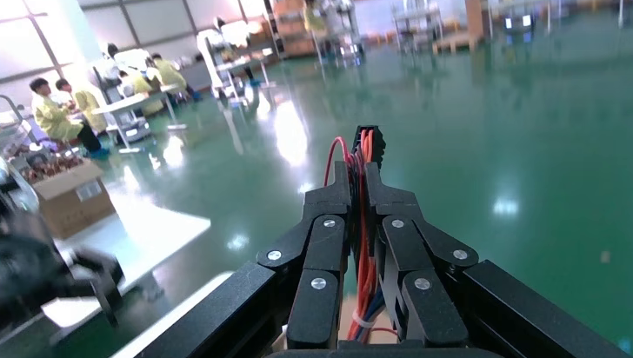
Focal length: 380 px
foreground pick, the surface at x=445, y=218 vs the surface at x=179, y=188: The surface at x=445, y=218
the surface at x=462, y=130–the surface at x=598, y=31 distance: 4.14 meters
the surface at x=438, y=133 vs the surface at x=364, y=116 farther: The surface at x=364, y=116
greater camera distance (the surface at x=462, y=130, the surface at x=598, y=31): The surface at x=598, y=31
depth reading for the surface at x=588, y=116: 3.09 meters
the surface at x=588, y=116 to the surface at x=179, y=188 straight line: 3.69 meters
